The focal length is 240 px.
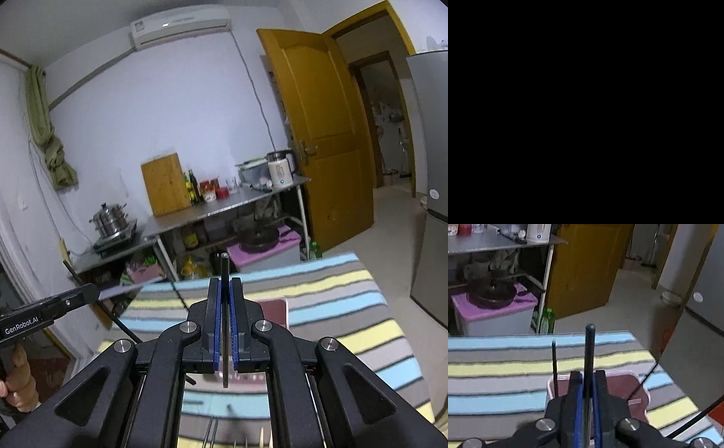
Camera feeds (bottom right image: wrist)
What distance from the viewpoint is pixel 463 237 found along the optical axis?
1139 millimetres

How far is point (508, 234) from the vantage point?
51.80 inches

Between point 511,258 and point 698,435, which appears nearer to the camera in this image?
point 698,435

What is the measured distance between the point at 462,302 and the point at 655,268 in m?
3.46

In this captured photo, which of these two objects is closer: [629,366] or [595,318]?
[629,366]

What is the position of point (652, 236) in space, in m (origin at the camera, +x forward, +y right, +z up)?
(3.804, 1.176, 1.738)

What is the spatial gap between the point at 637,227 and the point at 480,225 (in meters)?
2.83

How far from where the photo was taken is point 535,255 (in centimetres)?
160.8

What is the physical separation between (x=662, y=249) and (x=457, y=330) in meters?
3.49

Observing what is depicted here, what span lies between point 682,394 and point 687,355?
860mm

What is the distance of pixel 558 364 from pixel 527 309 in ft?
3.32

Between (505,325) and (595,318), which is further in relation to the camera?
(595,318)

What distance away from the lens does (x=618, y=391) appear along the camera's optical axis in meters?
0.39

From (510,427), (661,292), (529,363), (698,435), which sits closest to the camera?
(510,427)

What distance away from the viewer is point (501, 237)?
1.26 metres

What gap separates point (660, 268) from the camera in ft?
10.14

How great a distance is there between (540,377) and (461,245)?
36.21 inches

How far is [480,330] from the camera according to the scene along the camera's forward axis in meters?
1.33

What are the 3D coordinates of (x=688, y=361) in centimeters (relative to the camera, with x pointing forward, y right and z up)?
(132.8, 61.3, -16.0)

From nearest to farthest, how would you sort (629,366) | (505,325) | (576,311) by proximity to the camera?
1. (629,366)
2. (505,325)
3. (576,311)

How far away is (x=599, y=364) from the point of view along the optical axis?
0.60 meters

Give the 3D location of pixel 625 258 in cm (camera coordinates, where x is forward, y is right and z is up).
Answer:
(351.6, 61.4, 120.0)

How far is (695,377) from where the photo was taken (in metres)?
1.32
